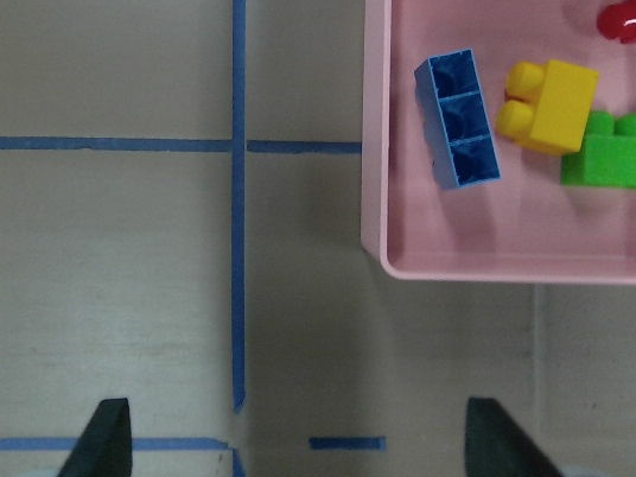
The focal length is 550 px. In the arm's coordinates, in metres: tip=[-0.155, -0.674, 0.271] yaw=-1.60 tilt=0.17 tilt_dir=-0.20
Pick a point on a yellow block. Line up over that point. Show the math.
Yellow block: pixel (545, 112)
Where the gripper would land: (268, 299)
Error right in the picture ≈ 0.205 m
Error up in the picture ≈ 0.137 m
Picture right, in the arm's axes = (cos(yaw), sin(yaw)) = (cos(-1.60), sin(-1.60)) = (-0.029, -1.000)
Picture up, in the arm's axes = (-sin(yaw), cos(yaw)) = (1.000, -0.029)
Move = error right × picture right + error up × picture up = 0.205 × (-0.029, -1.000) + 0.137 × (1.000, -0.029) = (0.131, -0.209) m
Goal = tip + move = (-0.155, -0.674) + (0.131, -0.209) = (-0.024, -0.883) m
Length of the move = √(0.131² + (-0.209)²) = 0.247 m
Lined up already (within 0.02 m)? 0.247 ≥ 0.02, so no
